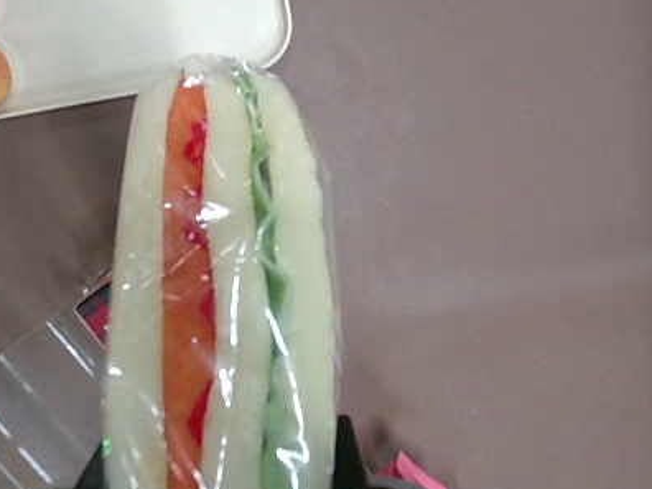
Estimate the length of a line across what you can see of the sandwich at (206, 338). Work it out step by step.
Actual size ≈ 5.1 cm
Edge pixels: (108, 337), (339, 341)
Size in the image = √((339 - 108)² + (341 - 337)²) = 231 px
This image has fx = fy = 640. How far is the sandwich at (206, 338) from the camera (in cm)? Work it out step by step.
Distance = focal length × actual size / size in the image = 640 × 5.1 / 231 = 14.1 cm
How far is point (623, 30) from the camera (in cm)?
49.0
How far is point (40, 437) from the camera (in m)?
0.515
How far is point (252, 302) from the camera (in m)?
0.141
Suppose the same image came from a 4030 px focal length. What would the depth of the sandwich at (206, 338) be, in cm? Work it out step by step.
Distance = focal length × actual size / size in the image = 4030 × 5.1 / 231 = 89.0 cm
